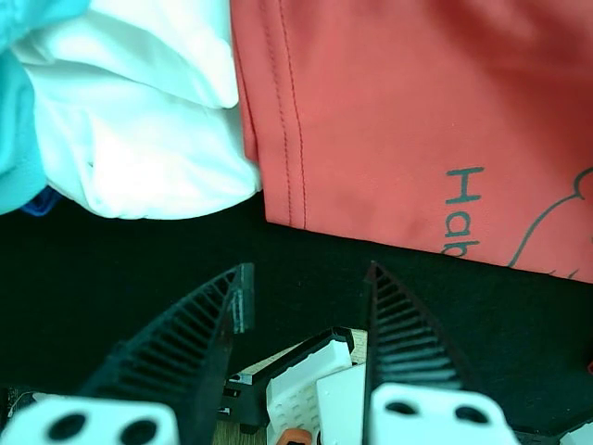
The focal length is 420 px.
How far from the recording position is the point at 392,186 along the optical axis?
0.193m

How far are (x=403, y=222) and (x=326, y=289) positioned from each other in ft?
0.174

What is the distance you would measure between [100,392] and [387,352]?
58 millimetres

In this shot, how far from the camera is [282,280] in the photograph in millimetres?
217

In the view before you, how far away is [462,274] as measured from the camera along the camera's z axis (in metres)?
0.218

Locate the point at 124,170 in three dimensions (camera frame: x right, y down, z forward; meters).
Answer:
(-0.066, -0.019, 0.174)

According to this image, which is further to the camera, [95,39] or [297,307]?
[297,307]

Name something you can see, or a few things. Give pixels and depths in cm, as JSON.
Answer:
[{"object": "white shirt", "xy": [148, 120], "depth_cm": 17.4}]

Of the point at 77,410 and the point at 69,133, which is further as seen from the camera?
the point at 69,133

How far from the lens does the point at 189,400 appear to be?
3.28 inches

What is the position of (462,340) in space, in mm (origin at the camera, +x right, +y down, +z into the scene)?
(98, 69, 236)

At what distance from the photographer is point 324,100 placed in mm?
175

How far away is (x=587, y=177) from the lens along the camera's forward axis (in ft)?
0.630

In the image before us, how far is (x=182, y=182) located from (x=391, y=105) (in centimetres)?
9.5

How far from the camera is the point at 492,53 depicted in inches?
6.70

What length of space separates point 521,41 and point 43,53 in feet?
0.583

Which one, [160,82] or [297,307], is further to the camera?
[297,307]

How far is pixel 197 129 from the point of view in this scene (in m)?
0.177
